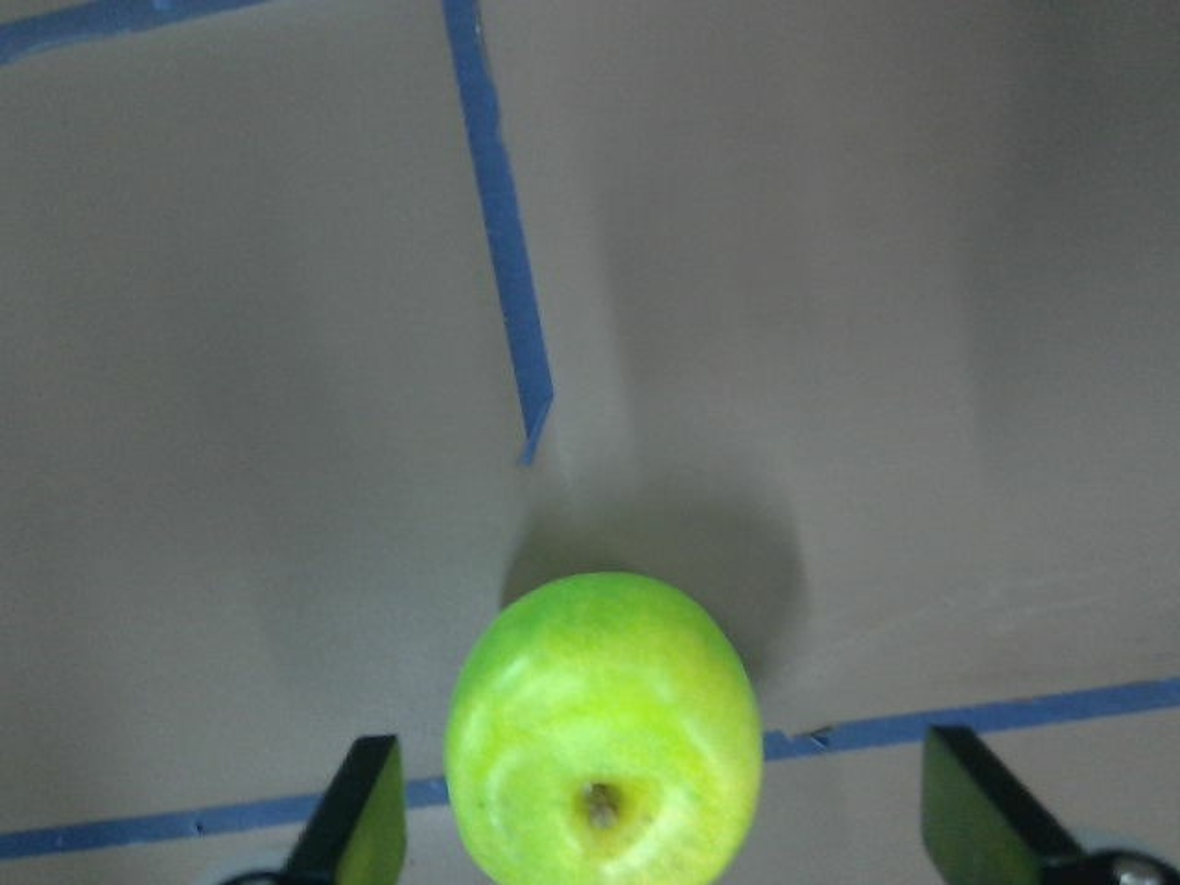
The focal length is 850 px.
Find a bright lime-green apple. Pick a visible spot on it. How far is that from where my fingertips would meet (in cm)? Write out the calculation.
Where the fingertips would meet: at (658, 757), depth ≈ 16.0 cm
Bright lime-green apple: at (603, 729), depth ≈ 20.0 cm
Ahead = object depth − fingertip depth = 20.0 − 16.0 = 4.0 cm
Right of the fingertips ≈ -1.0 cm
Down from the fingertips ≈ 0.9 cm
Total distance = √(ahead² + right² + down²) = √(4.0² + (-1.0)² + 0.9²) = 4.2 cm
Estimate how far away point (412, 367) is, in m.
0.24
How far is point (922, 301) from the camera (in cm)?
22.7
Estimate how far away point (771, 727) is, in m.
0.26
